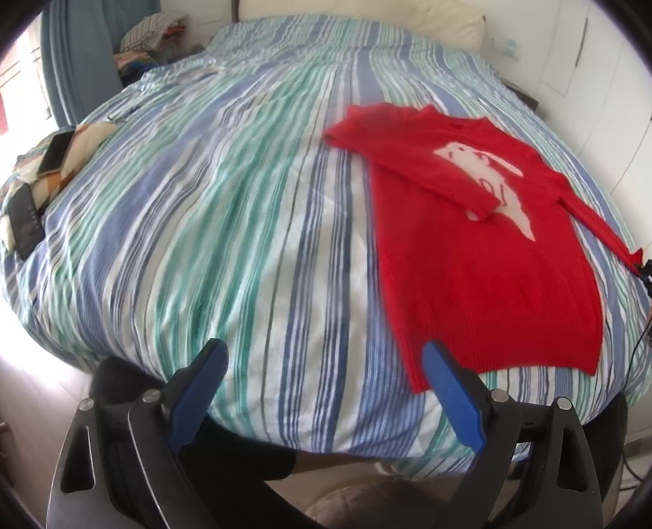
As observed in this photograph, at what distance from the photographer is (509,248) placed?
22.8 centimetres

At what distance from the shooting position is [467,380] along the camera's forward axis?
0.075 m

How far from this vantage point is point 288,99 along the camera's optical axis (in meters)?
0.413

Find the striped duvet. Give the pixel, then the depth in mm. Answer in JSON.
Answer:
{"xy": [210, 227], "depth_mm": 225}

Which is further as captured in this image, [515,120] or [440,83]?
[440,83]

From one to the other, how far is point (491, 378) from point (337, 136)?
0.315 meters

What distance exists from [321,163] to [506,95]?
107.2 cm

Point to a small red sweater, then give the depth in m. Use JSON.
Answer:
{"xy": [487, 278], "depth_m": 0.208}

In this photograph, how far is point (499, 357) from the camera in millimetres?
167

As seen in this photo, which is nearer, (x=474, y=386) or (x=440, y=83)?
(x=474, y=386)

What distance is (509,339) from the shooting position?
17.5 centimetres

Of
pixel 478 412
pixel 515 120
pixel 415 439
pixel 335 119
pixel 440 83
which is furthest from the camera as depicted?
pixel 440 83

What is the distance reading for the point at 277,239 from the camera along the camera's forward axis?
8.76 inches

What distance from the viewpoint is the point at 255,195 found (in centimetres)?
25.3

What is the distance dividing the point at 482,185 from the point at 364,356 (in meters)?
0.277

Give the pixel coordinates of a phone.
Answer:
[54, 152]

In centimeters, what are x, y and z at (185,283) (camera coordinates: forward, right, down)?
(19.3, -11.7, 1.6)

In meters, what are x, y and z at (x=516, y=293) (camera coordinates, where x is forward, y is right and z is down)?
(0.199, 0.185, 0.027)

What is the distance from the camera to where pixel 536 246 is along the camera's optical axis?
23.0 centimetres

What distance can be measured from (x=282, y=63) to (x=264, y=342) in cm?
84.1
